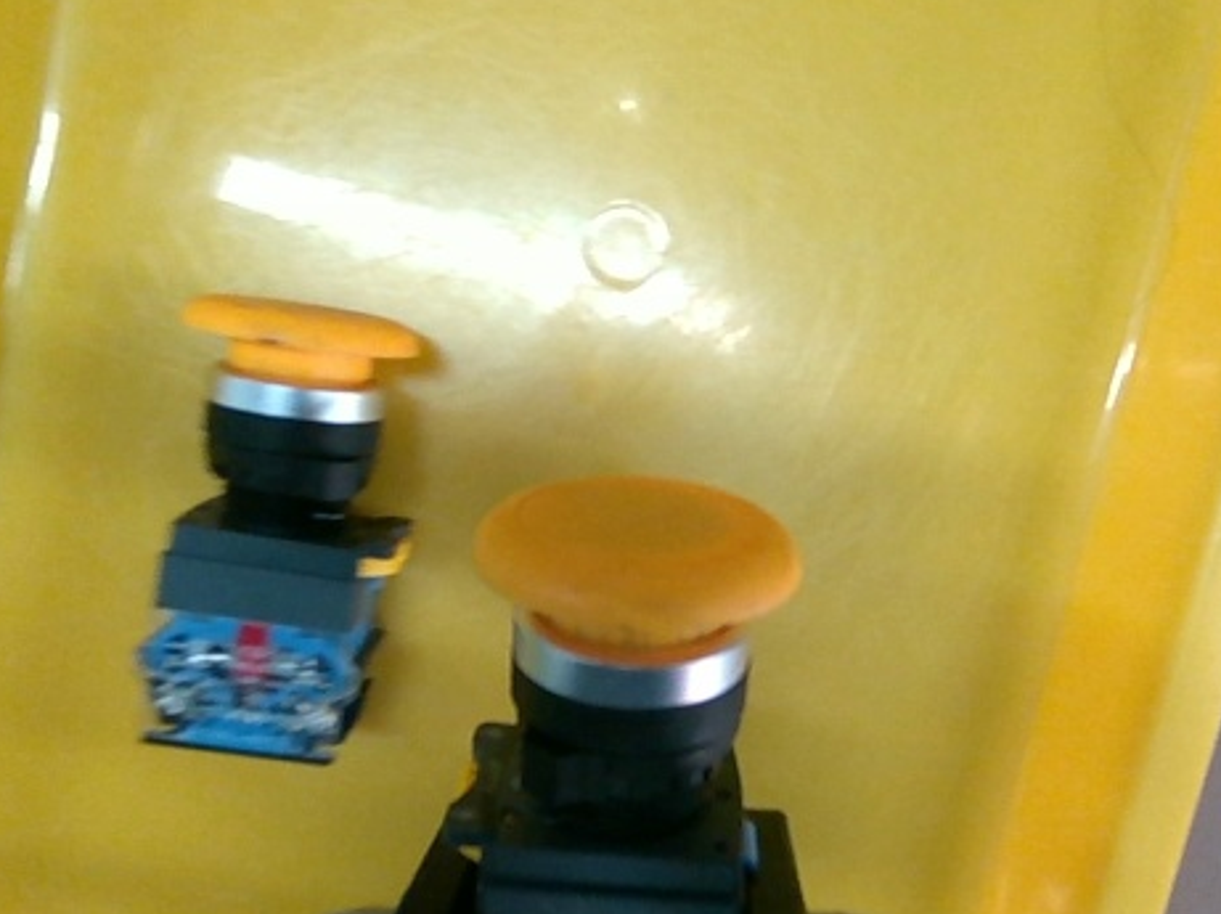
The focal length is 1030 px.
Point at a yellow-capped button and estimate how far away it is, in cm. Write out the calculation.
Position in the image: (626, 562)
Opposite edges: (478, 566), (801, 566)
Size in the image = 801 - 478 = 323 px
Physical size ~ 4.2 cm
Distance from the camera = focal length * physical size / size in the image = 1030 * 4.2 / 323 = 13.4 cm
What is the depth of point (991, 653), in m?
0.222
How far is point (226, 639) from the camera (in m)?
0.173
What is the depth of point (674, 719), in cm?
12.1
